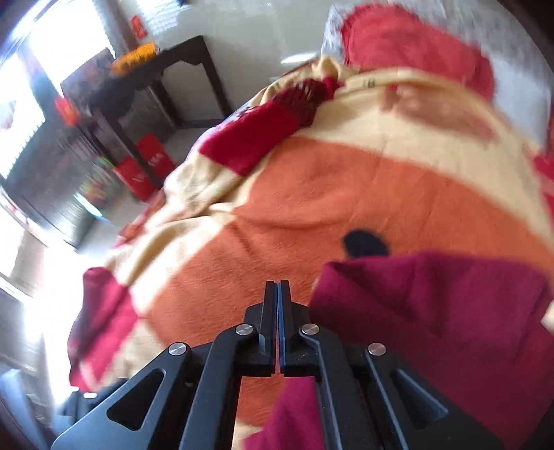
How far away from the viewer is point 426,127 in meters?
0.15

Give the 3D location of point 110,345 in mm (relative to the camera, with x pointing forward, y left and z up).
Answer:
(150, 178, -121)

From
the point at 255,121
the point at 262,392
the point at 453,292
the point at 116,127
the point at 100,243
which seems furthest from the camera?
the point at 100,243

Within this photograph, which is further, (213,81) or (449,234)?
(213,81)

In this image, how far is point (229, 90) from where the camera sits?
128.9 centimetres

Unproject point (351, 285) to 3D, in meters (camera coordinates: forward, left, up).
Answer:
(0.102, -0.038, -0.027)

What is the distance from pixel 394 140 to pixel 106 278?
356 millimetres

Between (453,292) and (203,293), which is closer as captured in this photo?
(453,292)

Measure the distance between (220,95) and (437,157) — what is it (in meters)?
1.65

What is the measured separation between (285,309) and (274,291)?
22 mm

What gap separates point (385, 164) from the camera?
5.98 inches

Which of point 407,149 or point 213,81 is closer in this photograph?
point 407,149

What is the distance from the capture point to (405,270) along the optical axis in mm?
110

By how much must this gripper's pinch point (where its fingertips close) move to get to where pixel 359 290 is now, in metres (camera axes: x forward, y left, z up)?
(-0.029, -0.040, 0.007)

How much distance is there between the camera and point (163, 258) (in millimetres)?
190

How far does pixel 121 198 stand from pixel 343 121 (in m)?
1.82

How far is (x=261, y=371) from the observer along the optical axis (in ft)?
0.20

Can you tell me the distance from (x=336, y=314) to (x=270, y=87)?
0.37 m

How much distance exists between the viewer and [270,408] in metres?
0.11

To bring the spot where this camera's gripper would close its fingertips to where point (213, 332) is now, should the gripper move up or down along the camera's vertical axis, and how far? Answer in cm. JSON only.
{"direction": "down", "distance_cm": 3.9}

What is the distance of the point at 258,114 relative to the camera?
0.19 m

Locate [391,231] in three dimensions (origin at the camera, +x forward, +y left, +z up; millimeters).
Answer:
(128, -76, 0)

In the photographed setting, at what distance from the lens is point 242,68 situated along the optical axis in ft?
3.53

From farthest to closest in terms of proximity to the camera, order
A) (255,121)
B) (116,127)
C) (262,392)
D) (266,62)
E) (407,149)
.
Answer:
(266,62) → (116,127) → (255,121) → (407,149) → (262,392)

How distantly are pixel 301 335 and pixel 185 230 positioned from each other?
0.17 meters

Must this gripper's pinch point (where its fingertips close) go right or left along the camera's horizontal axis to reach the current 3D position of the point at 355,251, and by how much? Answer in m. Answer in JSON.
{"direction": "right", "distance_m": 0.051}

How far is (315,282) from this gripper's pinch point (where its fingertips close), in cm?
3.2
